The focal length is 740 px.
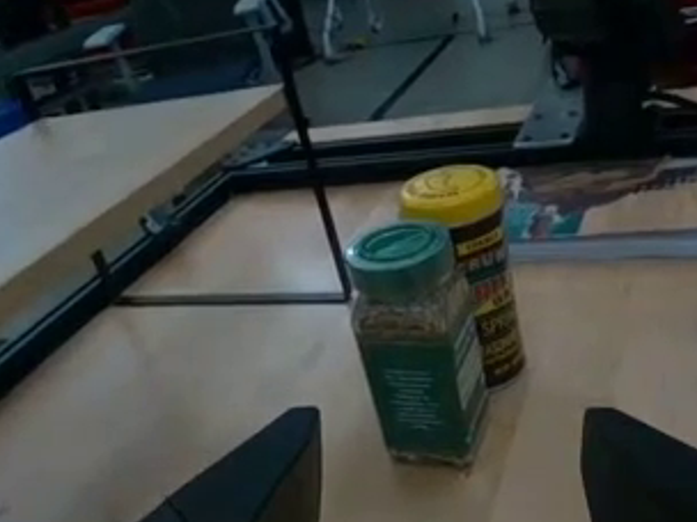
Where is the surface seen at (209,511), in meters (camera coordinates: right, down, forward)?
(-0.013, 0.024, 0.071)

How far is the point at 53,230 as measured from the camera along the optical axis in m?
0.31

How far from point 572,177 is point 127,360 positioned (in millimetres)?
351

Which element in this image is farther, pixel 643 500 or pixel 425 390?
pixel 425 390

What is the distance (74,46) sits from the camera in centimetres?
338.2

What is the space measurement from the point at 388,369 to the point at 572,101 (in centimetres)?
43.9

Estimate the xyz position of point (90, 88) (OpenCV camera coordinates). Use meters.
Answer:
(-1.078, -0.720, 3.227)

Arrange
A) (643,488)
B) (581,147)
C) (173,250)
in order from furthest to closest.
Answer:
(173,250)
(581,147)
(643,488)

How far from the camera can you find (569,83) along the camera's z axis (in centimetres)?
70.6

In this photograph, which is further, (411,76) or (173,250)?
(411,76)

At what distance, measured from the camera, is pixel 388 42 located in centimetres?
475.7

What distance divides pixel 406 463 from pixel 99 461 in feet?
0.58

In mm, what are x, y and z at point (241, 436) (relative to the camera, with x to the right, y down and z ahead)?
(-57, 95, 398)

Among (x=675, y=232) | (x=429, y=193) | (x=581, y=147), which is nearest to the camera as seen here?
(x=429, y=193)

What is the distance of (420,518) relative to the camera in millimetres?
313

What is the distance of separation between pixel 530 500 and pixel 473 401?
2.00 inches

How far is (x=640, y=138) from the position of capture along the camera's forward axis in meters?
0.57

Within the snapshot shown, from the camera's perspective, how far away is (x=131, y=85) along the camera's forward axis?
330.4cm

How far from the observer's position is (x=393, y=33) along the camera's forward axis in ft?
15.81

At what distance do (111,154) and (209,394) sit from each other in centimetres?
14.7

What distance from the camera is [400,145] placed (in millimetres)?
716

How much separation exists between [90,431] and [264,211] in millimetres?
300

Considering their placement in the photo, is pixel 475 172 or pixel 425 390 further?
pixel 475 172
